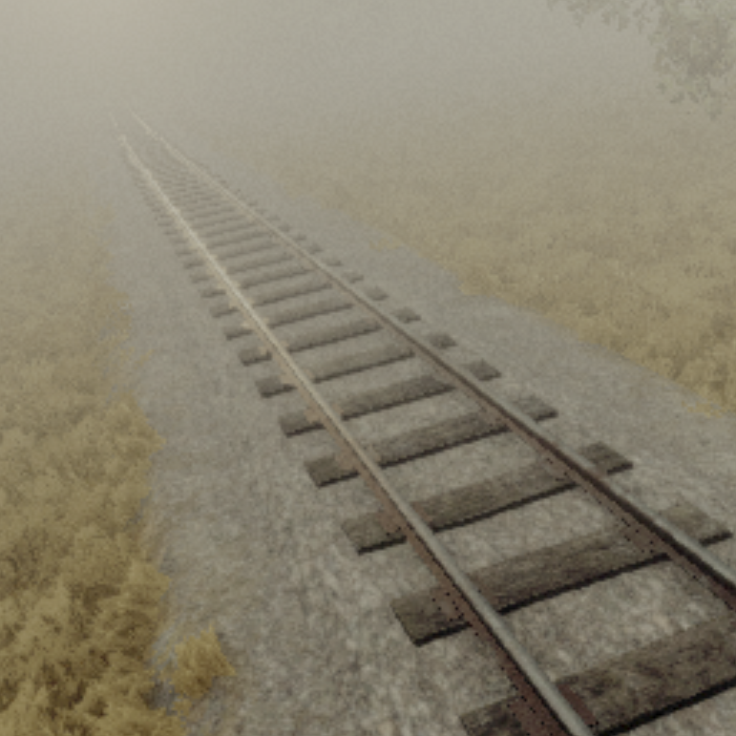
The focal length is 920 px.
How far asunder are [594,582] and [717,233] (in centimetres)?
904

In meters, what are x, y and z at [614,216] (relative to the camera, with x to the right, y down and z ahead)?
(4.16, -2.69, 15.82)

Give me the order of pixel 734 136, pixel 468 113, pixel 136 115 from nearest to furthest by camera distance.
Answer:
pixel 734 136 < pixel 468 113 < pixel 136 115

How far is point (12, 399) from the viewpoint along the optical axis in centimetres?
1351

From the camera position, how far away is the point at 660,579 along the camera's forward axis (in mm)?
6863

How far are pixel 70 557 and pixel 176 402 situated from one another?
3.21 meters

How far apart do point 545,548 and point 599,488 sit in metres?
0.86

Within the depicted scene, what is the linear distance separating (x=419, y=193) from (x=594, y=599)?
1675 centimetres

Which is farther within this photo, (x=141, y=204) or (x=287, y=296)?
(x=141, y=204)

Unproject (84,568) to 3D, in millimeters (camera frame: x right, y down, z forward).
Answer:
(-2543, 1717, 8293)

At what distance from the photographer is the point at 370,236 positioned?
1826 centimetres

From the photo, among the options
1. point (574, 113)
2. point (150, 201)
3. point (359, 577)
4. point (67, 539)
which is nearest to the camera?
point (359, 577)

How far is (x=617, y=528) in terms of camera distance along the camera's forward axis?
739 centimetres

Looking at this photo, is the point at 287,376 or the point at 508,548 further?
the point at 287,376

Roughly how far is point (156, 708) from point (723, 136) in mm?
20642

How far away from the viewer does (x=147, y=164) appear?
3412 centimetres

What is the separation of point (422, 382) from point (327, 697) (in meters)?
4.60

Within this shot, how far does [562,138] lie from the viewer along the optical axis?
85.7ft

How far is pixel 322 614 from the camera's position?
721 cm

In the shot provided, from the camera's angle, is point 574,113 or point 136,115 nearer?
point 574,113

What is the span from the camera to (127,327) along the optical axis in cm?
1511

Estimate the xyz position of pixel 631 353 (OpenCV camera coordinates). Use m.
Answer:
(3.03, -0.25, 11.08)

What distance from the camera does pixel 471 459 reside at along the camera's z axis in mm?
8833
